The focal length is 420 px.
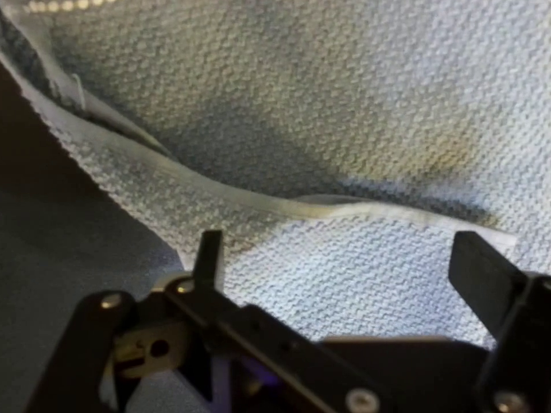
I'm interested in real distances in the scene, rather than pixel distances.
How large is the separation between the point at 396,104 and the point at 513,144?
2.27 inches

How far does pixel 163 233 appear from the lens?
17.5 centimetres

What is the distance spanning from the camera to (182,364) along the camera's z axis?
11.5 centimetres

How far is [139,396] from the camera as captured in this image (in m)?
0.226

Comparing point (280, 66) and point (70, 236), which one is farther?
point (70, 236)

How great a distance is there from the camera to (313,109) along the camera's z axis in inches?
7.00

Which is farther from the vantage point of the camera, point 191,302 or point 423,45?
point 423,45

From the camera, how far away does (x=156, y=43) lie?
0.161 meters

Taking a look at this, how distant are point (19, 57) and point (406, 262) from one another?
0.183 meters

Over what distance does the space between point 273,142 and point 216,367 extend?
0.355ft

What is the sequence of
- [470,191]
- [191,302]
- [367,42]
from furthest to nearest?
1. [470,191]
2. [367,42]
3. [191,302]

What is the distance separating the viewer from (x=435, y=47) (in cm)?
17.4

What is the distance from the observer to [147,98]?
0.167 m

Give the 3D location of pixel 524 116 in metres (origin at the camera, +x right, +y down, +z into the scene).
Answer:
(0.108, -0.039, 0.187)

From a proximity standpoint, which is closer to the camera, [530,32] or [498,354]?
[498,354]

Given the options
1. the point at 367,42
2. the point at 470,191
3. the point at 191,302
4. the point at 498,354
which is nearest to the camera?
the point at 498,354

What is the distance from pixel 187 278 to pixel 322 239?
84 millimetres

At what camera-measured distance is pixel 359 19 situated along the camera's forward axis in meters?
0.167

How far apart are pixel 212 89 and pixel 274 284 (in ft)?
0.300

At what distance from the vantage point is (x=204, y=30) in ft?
0.531

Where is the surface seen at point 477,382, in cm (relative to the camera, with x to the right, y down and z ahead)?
(3.8, 3.3, 8.0)

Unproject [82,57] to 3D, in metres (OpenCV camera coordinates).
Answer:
(-0.074, -0.057, 0.158)
